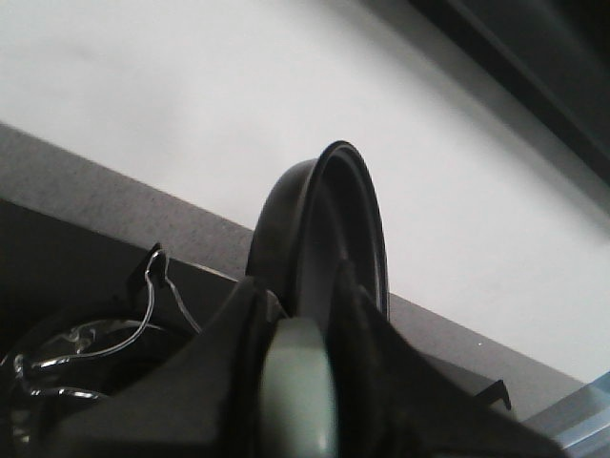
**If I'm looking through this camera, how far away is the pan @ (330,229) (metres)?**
0.257 m

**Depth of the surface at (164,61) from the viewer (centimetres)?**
42.2 cm

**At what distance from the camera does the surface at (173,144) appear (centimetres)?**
47.8 cm

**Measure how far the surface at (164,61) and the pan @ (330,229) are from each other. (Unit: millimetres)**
259 mm

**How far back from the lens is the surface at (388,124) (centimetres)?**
50.4 cm

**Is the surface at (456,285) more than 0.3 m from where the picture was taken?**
yep

